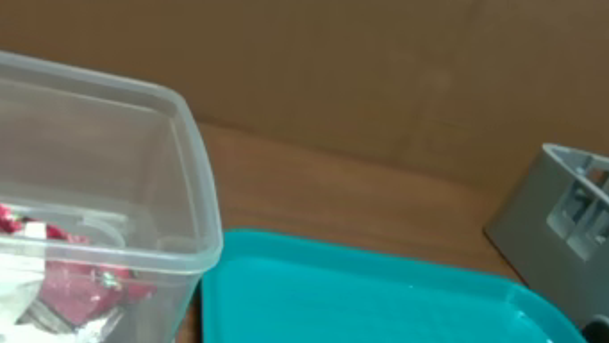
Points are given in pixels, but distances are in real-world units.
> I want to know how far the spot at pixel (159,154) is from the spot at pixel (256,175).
Best guess: 18.4 centimetres.
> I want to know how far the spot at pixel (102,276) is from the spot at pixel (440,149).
Best guess: 52.7 centimetres.
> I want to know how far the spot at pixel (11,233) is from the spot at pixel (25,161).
Best guess: 9.5 centimetres.
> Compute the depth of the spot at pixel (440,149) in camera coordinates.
It's 68.9 centimetres away.
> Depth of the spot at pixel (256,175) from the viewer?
About 54.5 centimetres from the camera.
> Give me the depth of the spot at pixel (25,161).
I'd say 36.6 centimetres.
